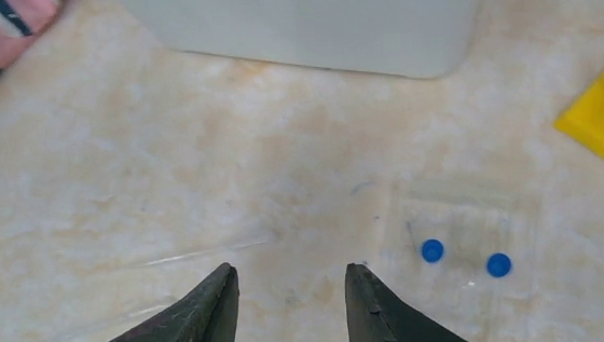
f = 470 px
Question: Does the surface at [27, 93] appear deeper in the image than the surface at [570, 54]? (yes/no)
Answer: Yes.

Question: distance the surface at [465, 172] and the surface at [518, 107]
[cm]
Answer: 6.4 centimetres.

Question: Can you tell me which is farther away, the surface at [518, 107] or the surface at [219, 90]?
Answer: The surface at [219, 90].

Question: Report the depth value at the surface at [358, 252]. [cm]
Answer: 34.7 centimetres.

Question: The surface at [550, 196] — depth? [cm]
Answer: 32.7 centimetres.

